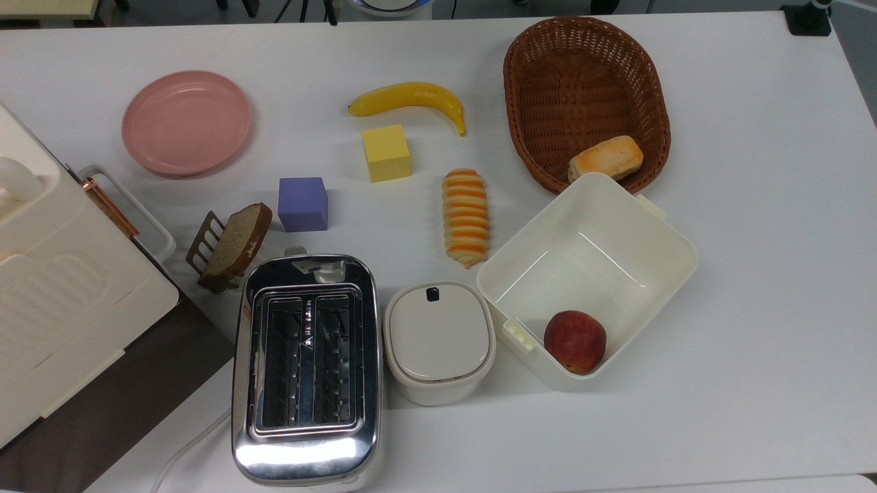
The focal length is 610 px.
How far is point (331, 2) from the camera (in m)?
0.64
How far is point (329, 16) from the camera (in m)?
0.65
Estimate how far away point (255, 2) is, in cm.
67.2
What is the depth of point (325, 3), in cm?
63.6
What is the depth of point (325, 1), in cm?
63.4
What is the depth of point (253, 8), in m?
0.67
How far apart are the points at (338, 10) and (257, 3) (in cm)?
9.9
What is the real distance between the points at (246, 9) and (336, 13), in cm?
10.0
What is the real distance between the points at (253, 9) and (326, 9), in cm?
8.7
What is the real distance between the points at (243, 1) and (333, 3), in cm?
9.9
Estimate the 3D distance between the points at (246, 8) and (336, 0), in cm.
10.1
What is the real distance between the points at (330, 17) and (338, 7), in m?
0.01
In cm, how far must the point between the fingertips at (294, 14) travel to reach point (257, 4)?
4.2
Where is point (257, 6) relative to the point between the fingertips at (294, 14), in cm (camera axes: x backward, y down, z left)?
-0.4, -1.0, 4.1
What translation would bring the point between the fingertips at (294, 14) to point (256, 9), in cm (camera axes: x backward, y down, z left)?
-0.2, -0.5, 4.2
